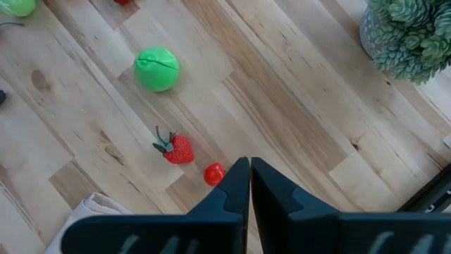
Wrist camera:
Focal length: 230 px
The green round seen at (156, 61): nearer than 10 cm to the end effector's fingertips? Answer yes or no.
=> no
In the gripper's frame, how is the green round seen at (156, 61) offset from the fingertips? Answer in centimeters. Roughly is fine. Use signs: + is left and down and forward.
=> [8, -4, 14]
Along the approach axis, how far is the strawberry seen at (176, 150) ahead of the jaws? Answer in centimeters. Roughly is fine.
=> 13
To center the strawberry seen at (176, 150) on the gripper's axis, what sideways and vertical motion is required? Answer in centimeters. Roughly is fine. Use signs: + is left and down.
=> [7, 6]
